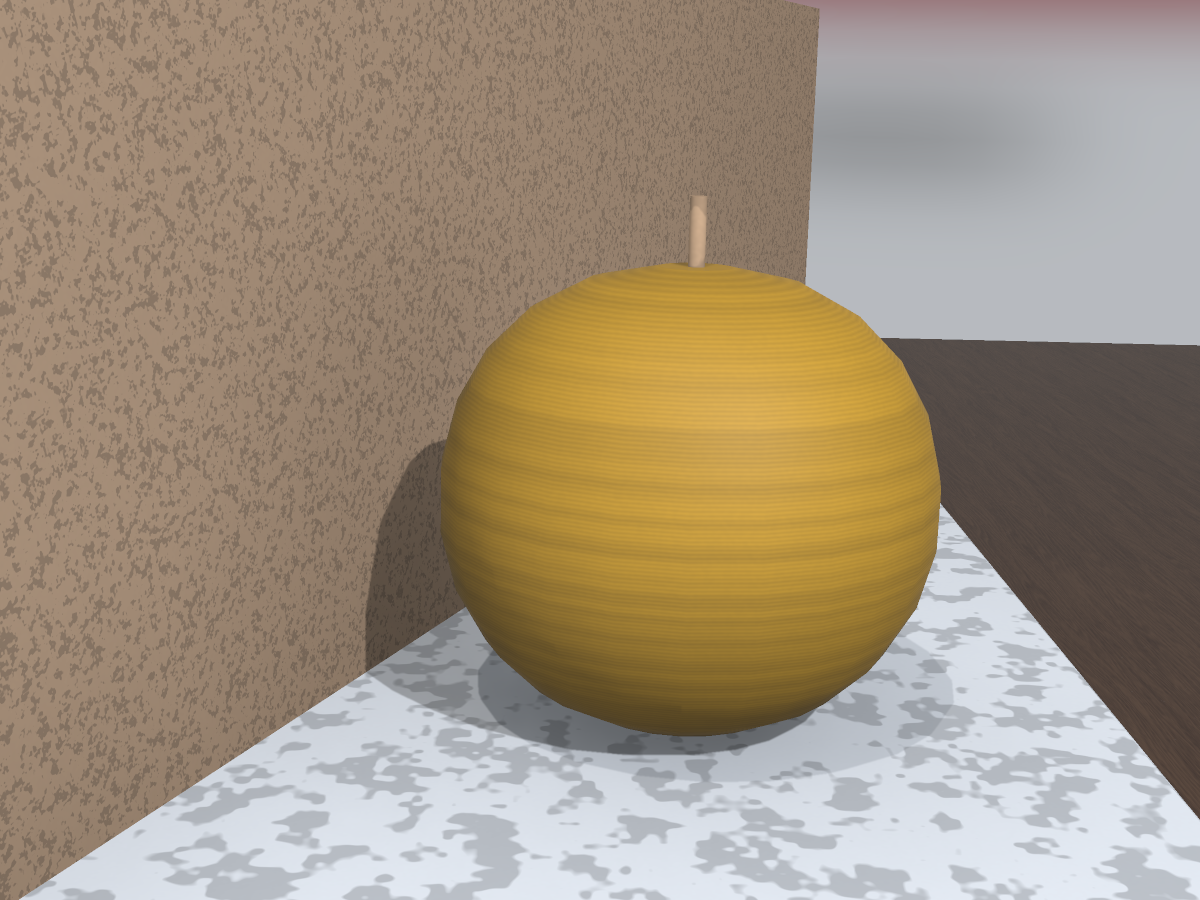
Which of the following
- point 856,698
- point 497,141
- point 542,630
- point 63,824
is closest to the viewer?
point 63,824

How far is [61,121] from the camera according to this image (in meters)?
0.177

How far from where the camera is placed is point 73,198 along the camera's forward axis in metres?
0.181

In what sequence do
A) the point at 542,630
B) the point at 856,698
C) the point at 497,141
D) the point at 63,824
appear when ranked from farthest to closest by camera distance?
the point at 497,141 > the point at 856,698 > the point at 542,630 > the point at 63,824

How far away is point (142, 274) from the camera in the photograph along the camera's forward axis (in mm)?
194

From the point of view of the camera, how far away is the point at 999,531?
9.160 feet

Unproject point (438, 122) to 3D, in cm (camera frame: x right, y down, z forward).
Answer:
(-2.7, -5.4, 26.2)

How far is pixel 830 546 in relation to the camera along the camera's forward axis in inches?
8.08

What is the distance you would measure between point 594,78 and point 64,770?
0.616 feet

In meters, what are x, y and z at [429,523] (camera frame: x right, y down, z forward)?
(-0.030, 0.013, 0.274)

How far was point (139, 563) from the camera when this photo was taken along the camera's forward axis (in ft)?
0.653

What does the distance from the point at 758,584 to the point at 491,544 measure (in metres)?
0.037

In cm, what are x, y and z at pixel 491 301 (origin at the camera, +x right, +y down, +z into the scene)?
(-2.0, -2.7, 28.9)

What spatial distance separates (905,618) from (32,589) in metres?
0.117

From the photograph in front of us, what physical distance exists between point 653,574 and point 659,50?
0.621 feet

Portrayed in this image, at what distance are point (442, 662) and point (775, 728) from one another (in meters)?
0.058

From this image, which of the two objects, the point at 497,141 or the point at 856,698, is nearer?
the point at 856,698

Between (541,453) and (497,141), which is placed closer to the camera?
(541,453)

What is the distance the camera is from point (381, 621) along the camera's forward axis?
261mm

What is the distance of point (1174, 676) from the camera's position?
6.903 ft

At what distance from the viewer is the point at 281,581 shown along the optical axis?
0.758 feet

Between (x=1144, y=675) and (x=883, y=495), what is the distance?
203.7 centimetres
